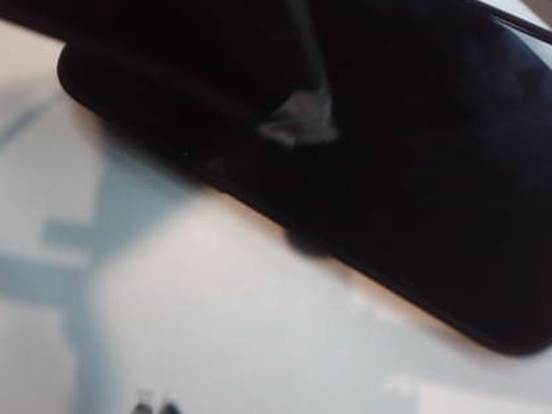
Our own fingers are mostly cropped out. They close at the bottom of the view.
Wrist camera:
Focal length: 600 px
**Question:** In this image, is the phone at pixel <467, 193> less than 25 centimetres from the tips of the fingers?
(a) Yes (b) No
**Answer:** (a)

